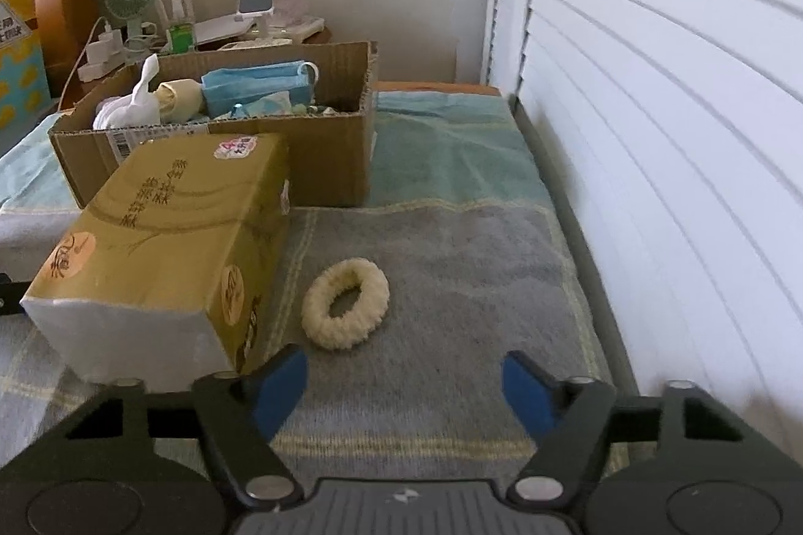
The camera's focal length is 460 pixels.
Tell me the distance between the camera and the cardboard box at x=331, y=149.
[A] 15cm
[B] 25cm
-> B
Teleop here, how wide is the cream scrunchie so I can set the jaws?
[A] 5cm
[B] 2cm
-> A
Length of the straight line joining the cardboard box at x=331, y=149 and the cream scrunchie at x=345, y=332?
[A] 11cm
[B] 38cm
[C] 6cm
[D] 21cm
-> A
